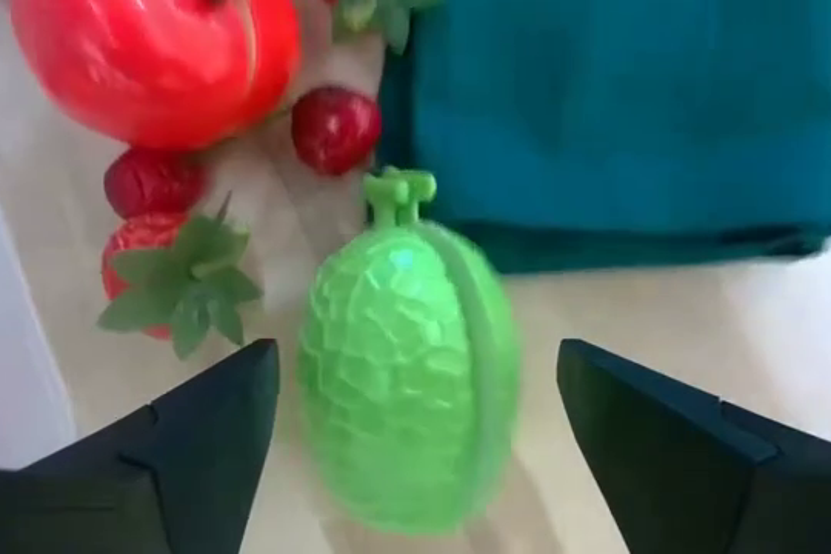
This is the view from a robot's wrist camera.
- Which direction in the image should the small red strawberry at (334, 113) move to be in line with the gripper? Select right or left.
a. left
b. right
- b
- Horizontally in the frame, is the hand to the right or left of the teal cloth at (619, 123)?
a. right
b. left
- b
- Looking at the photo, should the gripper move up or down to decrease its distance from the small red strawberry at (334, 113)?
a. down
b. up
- b
